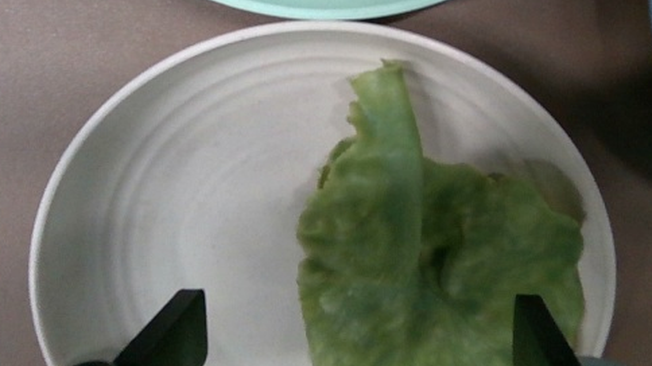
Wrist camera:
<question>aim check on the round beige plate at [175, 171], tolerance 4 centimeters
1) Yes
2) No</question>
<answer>2</answer>
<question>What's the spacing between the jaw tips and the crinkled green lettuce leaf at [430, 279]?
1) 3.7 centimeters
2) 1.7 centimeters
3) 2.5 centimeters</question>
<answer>1</answer>
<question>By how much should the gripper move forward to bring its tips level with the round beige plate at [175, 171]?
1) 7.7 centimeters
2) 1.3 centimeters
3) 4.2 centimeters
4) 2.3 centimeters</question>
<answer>4</answer>
